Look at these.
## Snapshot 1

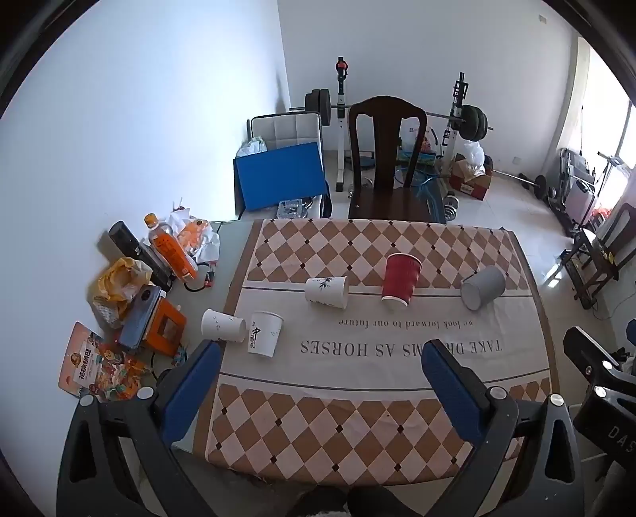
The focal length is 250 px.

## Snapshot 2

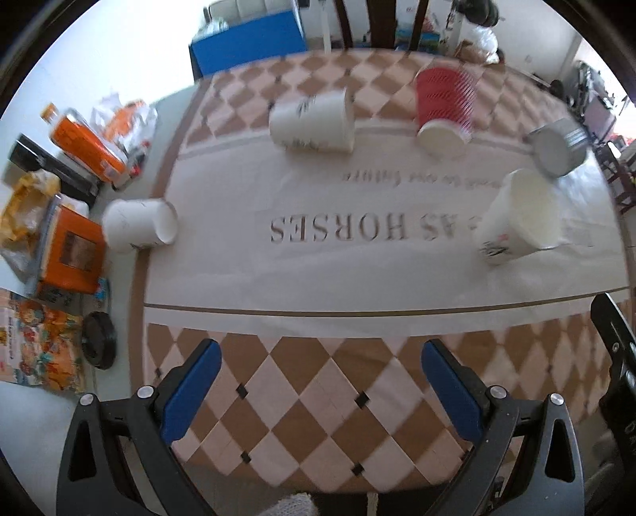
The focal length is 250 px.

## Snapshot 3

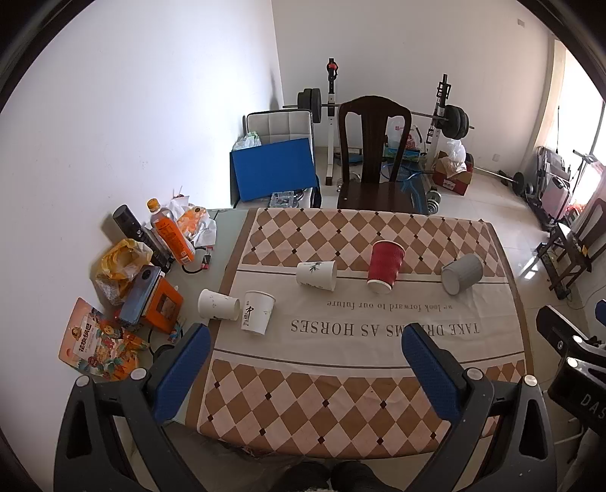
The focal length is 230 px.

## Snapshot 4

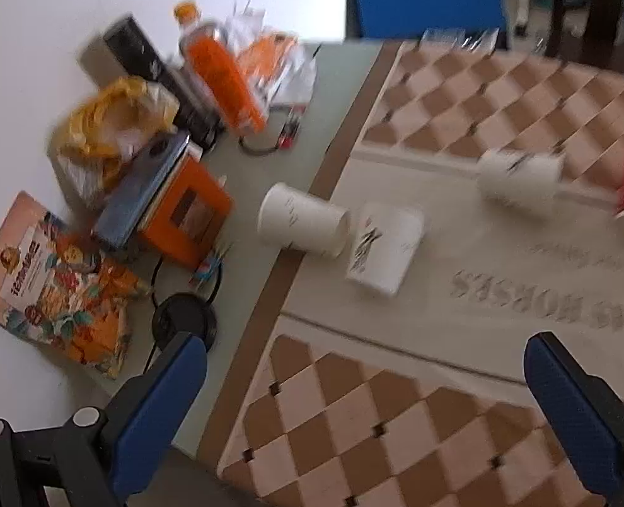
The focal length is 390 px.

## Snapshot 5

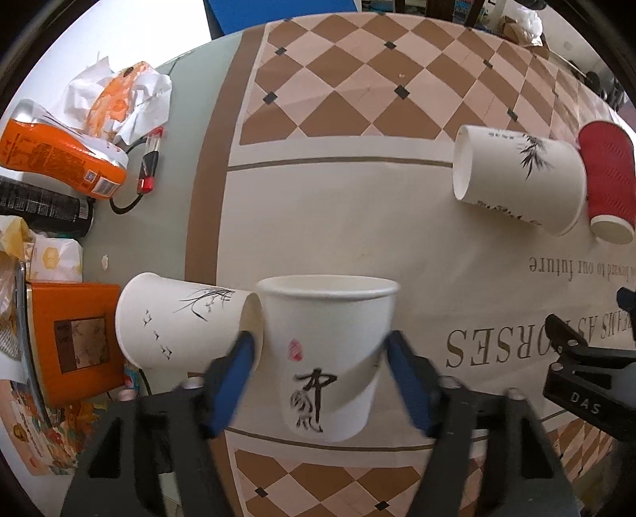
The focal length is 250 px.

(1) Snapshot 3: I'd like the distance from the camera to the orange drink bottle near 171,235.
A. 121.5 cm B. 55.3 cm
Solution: B. 55.3 cm
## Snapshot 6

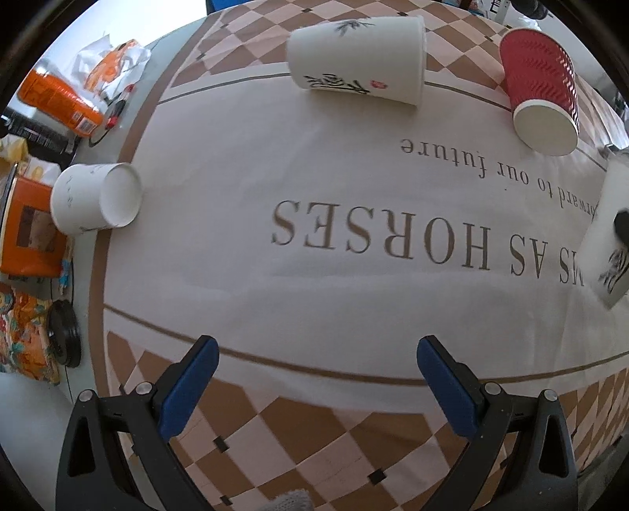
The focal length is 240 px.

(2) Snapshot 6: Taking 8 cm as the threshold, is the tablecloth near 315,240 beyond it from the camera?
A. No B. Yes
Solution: B. Yes
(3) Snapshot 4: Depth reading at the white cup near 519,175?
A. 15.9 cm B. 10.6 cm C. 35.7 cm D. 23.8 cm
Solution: C. 35.7 cm
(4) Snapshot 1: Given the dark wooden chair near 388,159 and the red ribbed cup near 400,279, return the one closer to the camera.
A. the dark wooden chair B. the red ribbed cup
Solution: B. the red ribbed cup
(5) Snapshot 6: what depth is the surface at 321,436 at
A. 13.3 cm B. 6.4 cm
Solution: A. 13.3 cm
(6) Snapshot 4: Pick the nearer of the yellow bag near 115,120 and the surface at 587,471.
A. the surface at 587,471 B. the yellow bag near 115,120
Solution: A. the surface at 587,471
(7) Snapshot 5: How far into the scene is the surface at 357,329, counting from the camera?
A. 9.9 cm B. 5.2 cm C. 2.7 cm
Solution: A. 9.9 cm
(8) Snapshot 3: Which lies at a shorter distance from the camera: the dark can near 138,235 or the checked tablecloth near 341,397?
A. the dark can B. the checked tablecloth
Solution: B. the checked tablecloth
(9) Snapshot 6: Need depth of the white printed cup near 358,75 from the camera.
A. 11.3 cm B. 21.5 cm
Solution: A. 11.3 cm
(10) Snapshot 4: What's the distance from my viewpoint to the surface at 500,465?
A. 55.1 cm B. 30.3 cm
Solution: B. 30.3 cm
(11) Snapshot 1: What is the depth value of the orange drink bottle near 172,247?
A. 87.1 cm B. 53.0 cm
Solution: B. 53.0 cm
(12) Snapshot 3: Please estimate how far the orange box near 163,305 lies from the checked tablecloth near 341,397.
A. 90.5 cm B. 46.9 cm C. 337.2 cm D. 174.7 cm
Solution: B. 46.9 cm
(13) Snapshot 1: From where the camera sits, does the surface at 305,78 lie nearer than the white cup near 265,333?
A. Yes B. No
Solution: B. No
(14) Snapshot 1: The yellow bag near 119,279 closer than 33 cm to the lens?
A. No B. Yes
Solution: A. No
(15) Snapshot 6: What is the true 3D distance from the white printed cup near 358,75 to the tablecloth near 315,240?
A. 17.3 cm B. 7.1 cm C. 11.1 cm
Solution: C. 11.1 cm
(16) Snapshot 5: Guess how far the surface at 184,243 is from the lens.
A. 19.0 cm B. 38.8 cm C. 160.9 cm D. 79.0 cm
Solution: A. 19.0 cm
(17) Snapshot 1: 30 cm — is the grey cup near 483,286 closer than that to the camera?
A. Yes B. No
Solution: B. No
